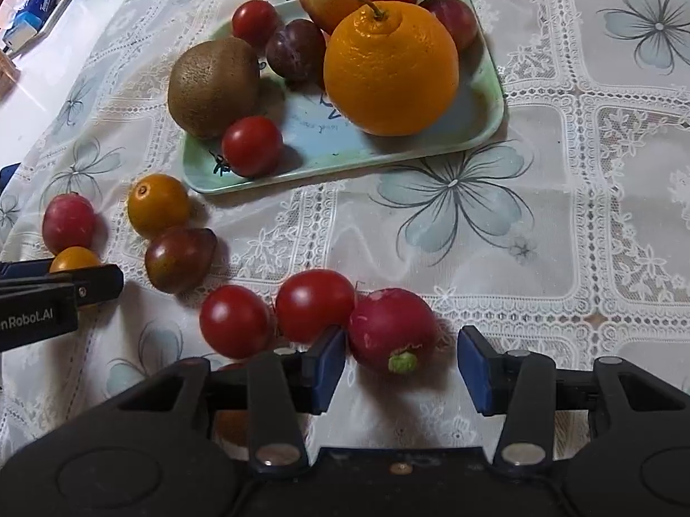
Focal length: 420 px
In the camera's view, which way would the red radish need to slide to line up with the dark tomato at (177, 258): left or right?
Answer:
Left
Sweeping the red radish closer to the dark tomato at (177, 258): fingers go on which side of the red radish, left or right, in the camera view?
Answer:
Right
